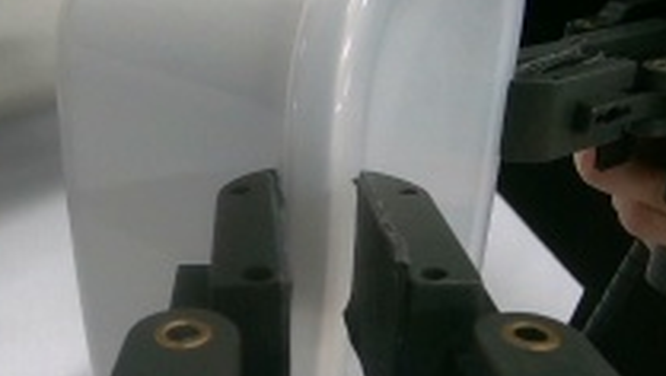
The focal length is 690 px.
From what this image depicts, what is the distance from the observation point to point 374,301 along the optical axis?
0.095 meters

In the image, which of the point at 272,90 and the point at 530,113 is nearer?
the point at 272,90

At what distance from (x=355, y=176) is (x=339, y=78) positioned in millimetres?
19

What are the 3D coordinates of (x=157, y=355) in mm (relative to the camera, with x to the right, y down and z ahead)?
(-18, 17, 69)

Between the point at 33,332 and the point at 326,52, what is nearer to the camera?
the point at 326,52

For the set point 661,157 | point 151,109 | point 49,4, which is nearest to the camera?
point 151,109

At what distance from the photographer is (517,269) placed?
536 millimetres

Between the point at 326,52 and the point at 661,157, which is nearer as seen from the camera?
the point at 326,52

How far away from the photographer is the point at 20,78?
1.030ft

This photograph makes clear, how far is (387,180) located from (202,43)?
0.157ft

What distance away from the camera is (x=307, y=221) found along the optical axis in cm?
12.6

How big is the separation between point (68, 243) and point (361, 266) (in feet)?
0.731

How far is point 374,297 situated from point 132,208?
8.5cm

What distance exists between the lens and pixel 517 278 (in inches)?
20.72

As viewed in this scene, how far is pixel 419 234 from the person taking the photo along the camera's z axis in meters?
0.094

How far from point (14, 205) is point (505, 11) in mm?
211

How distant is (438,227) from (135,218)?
0.293 ft

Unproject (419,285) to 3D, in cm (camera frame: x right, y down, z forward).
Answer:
(1.0, 1.1, 8.1)

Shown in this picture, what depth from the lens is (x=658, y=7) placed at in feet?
0.835

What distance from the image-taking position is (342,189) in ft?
0.412

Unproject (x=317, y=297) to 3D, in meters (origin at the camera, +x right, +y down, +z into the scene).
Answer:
(-0.003, 0.021, 0.129)

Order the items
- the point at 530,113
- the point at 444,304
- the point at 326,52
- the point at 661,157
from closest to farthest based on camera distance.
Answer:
the point at 444,304, the point at 326,52, the point at 530,113, the point at 661,157

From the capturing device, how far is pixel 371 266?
0.324ft
